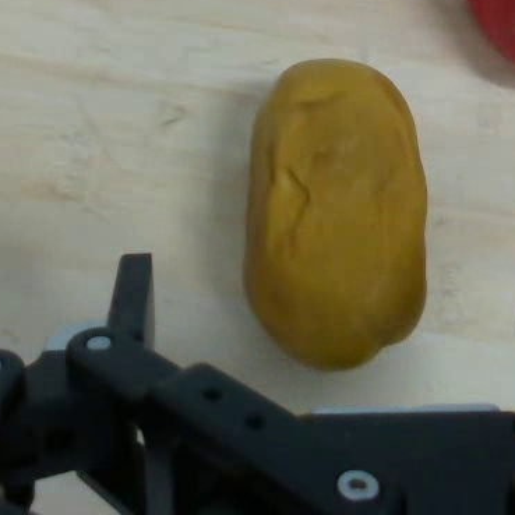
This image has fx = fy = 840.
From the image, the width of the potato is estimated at two inches.
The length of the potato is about four inches.
